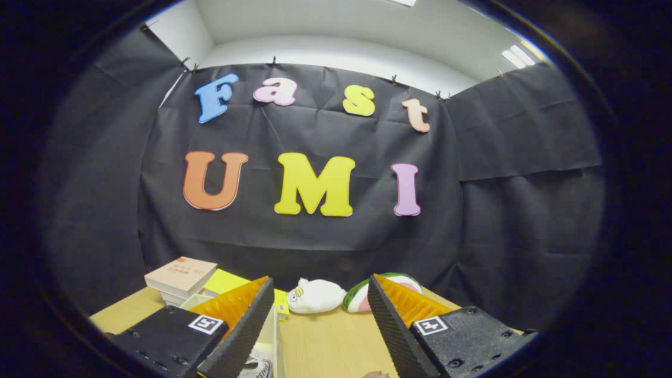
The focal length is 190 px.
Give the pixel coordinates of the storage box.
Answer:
[271, 361]

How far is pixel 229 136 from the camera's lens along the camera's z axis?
77.1 centimetres

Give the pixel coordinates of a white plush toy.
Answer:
(316,295)

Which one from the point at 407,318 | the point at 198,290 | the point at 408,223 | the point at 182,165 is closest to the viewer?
the point at 407,318

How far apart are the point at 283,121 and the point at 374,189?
0.57m

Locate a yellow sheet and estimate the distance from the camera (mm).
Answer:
(224, 282), 430 mm

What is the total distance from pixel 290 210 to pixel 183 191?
0.53 m

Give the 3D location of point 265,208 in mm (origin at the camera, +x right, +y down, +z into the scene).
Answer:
(-297, 94, 767)

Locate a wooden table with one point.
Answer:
(325, 344)

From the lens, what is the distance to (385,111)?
1000 millimetres

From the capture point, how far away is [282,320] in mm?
404

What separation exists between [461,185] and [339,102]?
92.1cm

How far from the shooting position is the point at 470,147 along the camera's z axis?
95.3 cm

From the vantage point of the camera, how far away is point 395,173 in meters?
0.94

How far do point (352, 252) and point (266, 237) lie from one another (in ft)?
1.29

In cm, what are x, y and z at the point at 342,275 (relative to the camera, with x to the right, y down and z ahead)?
(3.4, 45.8, 80.5)

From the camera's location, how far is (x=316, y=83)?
92.8 cm

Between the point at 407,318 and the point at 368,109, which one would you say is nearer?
the point at 407,318

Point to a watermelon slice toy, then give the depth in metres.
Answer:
(357, 297), 0.512 metres

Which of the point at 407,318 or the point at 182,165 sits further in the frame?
the point at 182,165

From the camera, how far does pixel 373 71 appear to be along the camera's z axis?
1046 mm

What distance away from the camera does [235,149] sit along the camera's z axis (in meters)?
0.77
